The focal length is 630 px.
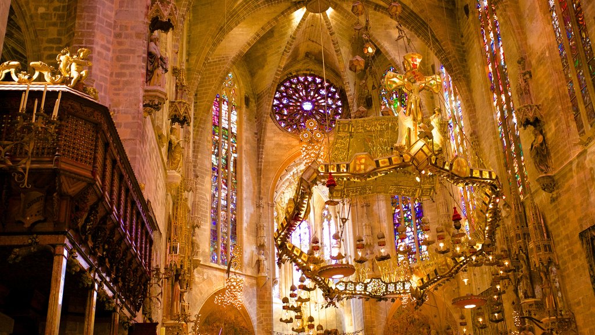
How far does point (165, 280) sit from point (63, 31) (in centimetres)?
625

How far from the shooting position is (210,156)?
22.6 metres

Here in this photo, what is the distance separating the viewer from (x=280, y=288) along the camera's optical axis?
25.8m

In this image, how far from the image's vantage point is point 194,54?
2005 centimetres

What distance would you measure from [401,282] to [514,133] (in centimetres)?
578

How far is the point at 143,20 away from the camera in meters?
11.2

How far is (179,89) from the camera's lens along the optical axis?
567 inches

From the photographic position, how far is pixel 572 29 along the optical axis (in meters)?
14.0

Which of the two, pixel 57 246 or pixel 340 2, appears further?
pixel 340 2

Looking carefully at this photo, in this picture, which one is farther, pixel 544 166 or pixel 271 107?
pixel 271 107

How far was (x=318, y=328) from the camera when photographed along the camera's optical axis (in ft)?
59.1

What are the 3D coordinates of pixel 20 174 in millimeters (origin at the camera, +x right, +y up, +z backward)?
(-2767, -72, -6238)

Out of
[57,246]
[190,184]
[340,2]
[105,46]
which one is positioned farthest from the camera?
[340,2]

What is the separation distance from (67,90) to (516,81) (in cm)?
1277

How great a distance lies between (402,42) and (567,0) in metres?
9.57

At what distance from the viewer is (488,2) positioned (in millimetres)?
18219

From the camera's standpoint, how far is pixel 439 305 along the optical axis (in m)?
21.9

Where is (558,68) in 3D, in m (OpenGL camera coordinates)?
(6.11, 2.32, -14.67)

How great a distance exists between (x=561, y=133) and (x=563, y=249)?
2612mm

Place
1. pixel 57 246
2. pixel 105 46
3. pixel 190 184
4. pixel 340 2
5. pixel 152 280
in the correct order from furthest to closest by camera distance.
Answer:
pixel 340 2
pixel 190 184
pixel 152 280
pixel 105 46
pixel 57 246

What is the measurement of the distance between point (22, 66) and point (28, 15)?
349cm

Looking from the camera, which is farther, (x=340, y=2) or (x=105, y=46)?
(x=340, y=2)

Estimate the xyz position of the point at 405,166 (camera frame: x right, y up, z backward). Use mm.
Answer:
(1792, 14, -10344)
